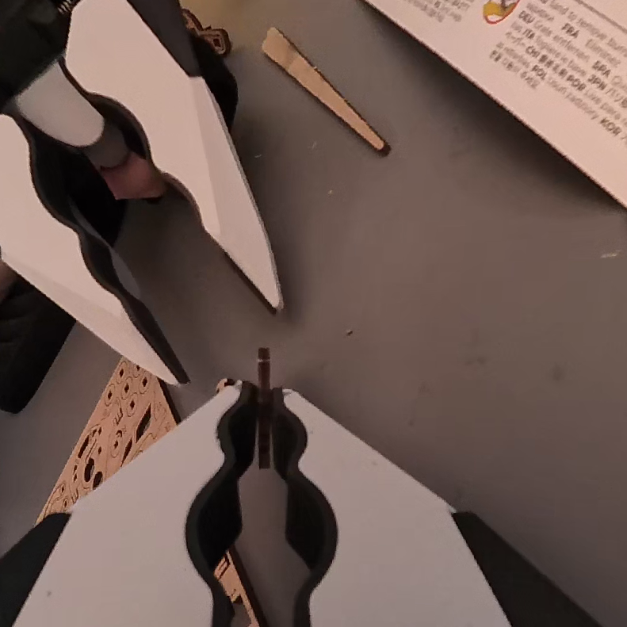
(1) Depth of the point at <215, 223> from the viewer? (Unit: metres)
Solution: I'd say 0.178m.
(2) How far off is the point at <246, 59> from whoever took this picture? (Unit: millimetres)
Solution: The depth is 284mm.
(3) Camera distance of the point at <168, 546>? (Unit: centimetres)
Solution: The point at <168, 546> sits about 8.3cm away.
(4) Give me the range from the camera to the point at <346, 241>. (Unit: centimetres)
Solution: Maybe 19.2cm.
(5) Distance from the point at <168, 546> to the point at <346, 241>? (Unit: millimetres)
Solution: Approximately 124mm.
